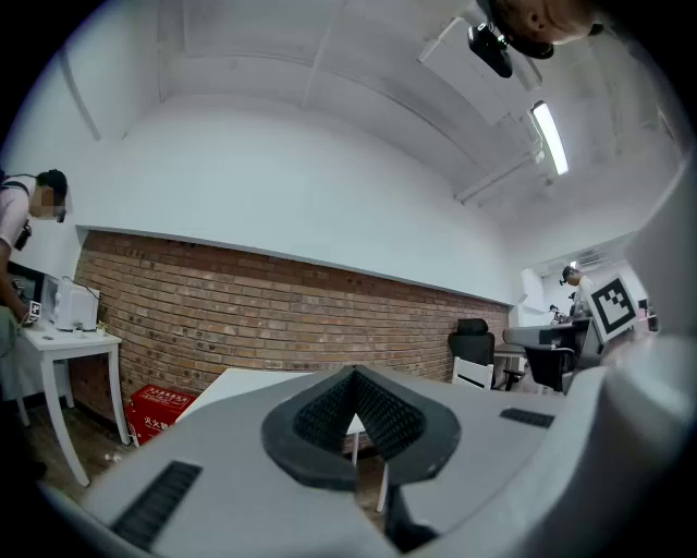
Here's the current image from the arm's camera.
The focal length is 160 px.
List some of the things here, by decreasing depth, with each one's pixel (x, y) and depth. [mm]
- black office chair: [472, 341], 1349 mm
- white chair: [465, 373], 831 mm

